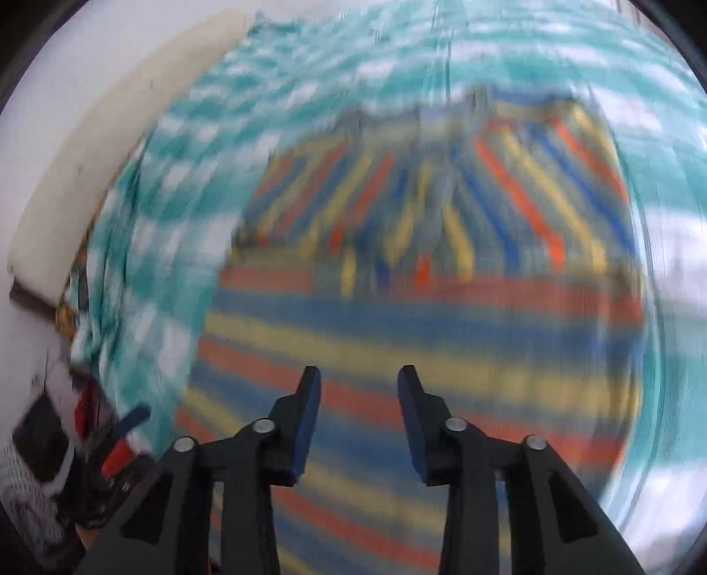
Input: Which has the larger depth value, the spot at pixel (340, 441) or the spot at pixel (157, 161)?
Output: The spot at pixel (157, 161).
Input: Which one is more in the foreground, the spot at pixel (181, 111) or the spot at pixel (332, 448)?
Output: The spot at pixel (332, 448).
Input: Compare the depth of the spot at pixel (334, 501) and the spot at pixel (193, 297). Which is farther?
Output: The spot at pixel (193, 297).
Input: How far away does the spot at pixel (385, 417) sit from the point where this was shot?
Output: 14.1cm.
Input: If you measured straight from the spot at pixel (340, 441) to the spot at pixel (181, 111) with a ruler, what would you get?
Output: 95.4cm.
